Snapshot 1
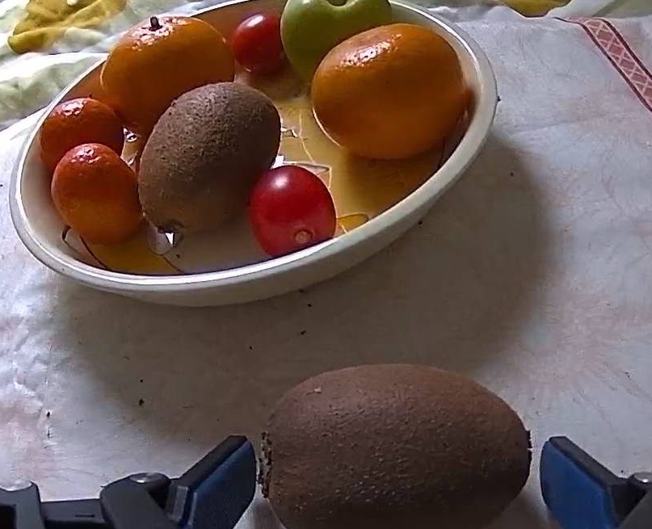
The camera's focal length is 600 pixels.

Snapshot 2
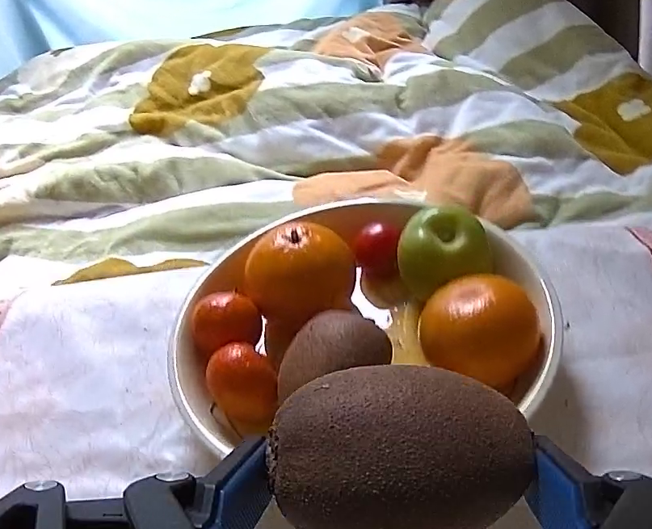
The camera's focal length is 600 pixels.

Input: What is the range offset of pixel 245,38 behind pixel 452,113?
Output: 39.5 centimetres
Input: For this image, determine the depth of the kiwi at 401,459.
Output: 11.3 centimetres
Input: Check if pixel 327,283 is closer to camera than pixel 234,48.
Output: yes
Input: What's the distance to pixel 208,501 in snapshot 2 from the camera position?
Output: 9.9 centimetres
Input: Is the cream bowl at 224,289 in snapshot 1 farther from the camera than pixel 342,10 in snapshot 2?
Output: no
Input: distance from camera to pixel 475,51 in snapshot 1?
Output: 23.0 centimetres
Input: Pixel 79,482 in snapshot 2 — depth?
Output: 28.8 centimetres
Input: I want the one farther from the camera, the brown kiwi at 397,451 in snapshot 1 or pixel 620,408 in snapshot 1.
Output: pixel 620,408 in snapshot 1
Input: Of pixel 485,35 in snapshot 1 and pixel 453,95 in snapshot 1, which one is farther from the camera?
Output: pixel 485,35 in snapshot 1
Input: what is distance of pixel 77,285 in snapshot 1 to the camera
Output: 22.6 centimetres
